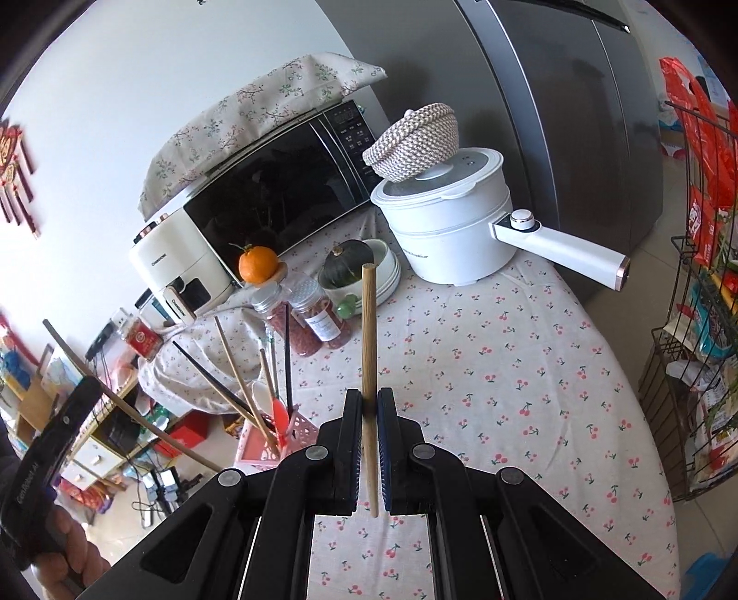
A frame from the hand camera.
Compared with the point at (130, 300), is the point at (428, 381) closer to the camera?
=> yes
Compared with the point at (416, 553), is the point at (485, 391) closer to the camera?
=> no
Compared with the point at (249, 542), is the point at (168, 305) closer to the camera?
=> no
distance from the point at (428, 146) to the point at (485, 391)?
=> about 350 millimetres
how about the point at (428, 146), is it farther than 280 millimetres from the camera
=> yes
